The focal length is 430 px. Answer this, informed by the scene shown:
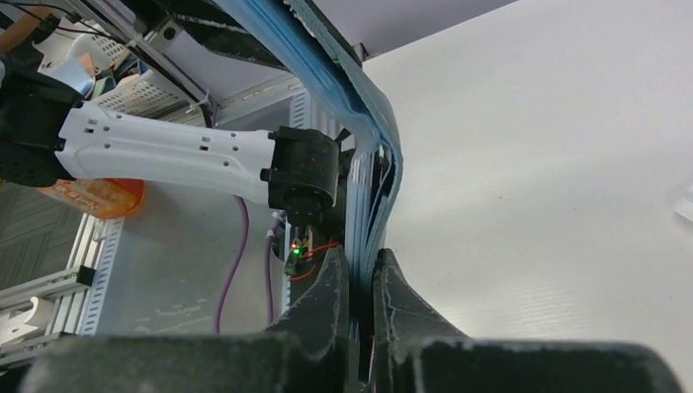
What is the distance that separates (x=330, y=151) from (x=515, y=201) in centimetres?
20.6

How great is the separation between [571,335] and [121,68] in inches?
34.88

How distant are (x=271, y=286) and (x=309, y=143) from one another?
0.687 feet

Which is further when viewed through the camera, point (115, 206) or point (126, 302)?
point (115, 206)

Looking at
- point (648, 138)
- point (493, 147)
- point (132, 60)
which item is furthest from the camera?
point (132, 60)

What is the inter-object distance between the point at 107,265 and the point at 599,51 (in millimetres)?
784

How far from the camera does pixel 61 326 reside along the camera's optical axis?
70.1 centimetres

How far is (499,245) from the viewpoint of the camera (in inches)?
17.30

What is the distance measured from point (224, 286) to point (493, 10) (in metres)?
0.537

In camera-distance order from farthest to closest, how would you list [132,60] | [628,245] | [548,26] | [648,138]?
[132,60], [548,26], [648,138], [628,245]

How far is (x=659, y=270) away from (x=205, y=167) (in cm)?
42.7

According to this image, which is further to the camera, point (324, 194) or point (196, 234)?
point (196, 234)

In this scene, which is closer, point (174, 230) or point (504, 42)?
point (504, 42)

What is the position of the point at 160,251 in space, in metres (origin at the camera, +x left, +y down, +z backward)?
(0.289, 0.087, -0.680)

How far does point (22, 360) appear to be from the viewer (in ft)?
0.112

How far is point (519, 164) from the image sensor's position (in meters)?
0.472

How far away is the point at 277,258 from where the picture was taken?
56.5 centimetres

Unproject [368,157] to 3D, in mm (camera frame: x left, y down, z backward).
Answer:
(-6, -10, -115)

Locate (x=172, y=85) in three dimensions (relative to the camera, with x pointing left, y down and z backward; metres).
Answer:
(0.293, -0.187, -0.741)

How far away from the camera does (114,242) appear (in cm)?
74.4

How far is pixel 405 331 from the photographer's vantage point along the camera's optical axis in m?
0.078

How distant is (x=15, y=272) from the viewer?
2.363 m

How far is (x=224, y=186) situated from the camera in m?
0.434
